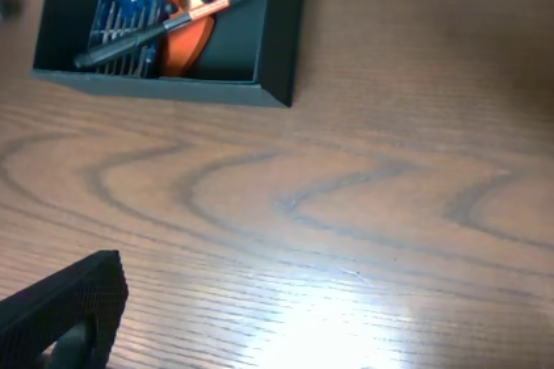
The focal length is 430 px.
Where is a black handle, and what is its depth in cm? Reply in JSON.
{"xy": [116, 49], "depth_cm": 35.6}
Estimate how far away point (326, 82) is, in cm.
37.0
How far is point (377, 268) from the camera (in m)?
0.335
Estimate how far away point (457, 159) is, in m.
0.338
